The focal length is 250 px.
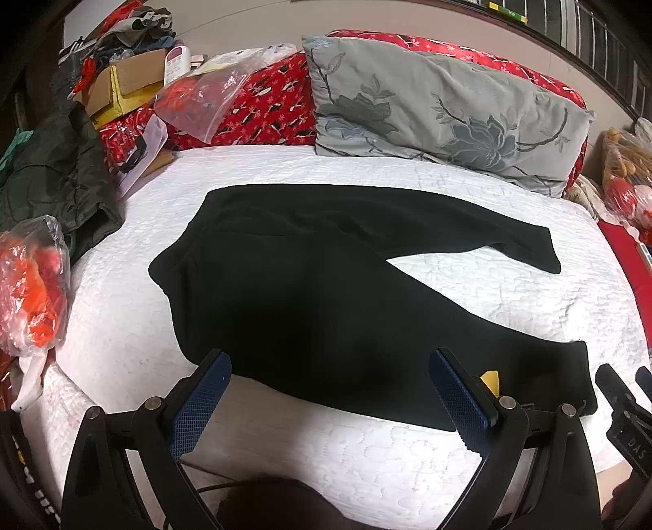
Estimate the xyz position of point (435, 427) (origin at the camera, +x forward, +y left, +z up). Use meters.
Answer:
(0.164, -0.086, -0.121)

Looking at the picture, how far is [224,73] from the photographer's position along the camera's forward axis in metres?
0.465

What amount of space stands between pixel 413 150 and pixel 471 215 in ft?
0.780

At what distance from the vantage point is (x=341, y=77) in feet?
1.282

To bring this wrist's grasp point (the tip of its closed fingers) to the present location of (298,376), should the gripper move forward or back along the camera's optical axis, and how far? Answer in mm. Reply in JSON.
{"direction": "forward", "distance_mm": 63}

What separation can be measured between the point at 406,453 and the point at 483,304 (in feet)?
0.579

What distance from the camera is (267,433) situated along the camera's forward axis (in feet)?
0.553

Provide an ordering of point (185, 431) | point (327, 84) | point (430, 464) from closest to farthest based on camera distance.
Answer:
1. point (185, 431)
2. point (430, 464)
3. point (327, 84)

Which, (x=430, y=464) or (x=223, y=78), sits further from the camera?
(x=223, y=78)

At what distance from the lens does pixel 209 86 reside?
48.5 centimetres

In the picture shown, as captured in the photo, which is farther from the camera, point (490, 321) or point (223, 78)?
point (223, 78)

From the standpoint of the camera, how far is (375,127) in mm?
447

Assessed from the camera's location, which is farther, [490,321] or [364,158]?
[364,158]

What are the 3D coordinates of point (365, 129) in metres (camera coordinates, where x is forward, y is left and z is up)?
(0.456, -0.077, 0.297)

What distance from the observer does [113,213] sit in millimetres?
394

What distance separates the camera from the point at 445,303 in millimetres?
230

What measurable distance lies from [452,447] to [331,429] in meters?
0.102

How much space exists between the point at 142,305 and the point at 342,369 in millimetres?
264

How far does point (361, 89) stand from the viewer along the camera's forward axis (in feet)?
1.309

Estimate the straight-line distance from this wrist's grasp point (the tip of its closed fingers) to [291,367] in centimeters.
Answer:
8.4

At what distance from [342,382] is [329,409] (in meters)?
0.025

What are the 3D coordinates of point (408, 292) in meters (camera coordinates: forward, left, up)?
(0.236, -0.078, -0.016)

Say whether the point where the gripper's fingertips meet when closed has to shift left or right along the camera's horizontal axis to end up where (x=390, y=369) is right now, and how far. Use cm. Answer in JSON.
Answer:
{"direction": "right", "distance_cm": 5.2}

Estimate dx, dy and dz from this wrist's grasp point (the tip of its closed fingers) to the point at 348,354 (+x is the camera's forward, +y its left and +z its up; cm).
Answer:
(7.2, -1.8, -3.0)

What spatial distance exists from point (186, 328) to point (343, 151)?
469mm

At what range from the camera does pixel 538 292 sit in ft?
0.814

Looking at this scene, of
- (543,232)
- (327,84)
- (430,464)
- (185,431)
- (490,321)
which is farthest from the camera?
(327,84)
